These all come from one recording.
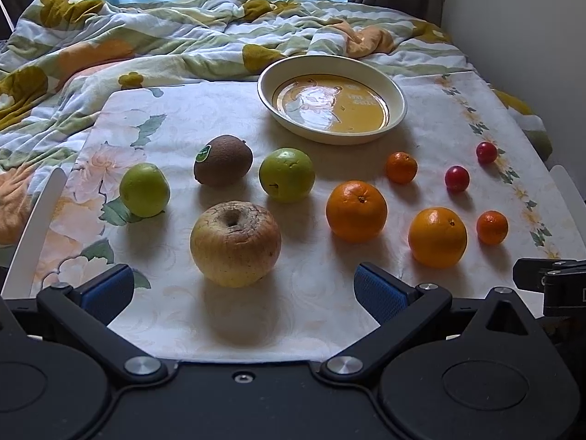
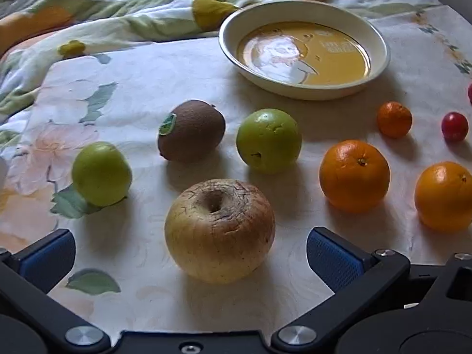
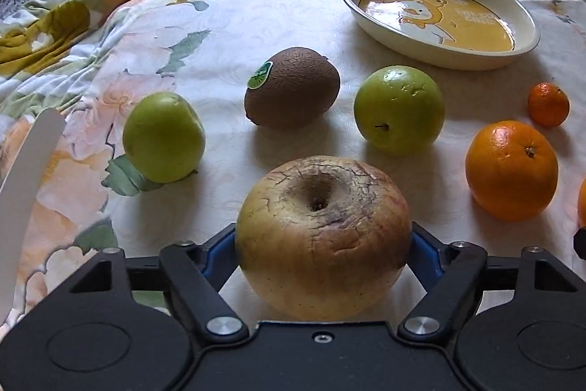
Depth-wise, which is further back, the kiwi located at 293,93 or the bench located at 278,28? The bench
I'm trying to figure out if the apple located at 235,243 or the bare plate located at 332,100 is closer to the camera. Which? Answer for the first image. The apple
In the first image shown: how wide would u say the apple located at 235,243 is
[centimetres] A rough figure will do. 7 centimeters
